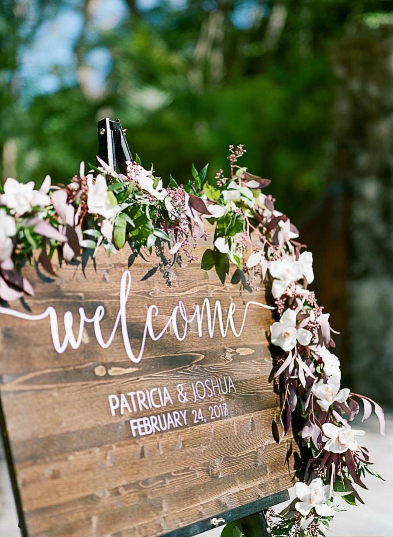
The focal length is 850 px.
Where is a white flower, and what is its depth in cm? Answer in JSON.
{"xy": [101, 197], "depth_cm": 126.1}
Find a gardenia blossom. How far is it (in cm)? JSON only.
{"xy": [290, 272], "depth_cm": 152.6}
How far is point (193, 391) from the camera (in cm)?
135.1
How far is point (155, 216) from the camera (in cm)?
135.4
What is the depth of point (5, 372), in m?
1.15
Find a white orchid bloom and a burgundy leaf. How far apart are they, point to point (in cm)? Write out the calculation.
White orchid bloom: at (289, 332), depth ~ 148.9 cm
Burgundy leaf: at (63, 206), depth ~ 122.8 cm
Offset in the image plane ~ 40.8 cm
Depth offset = 148.9 - 122.8 = 26.1 cm
Straight-line distance = sqrt(offset in the image plane**2 + depth offset**2) = sqrt(40.8**2 + 26.1**2) = 48.4 cm
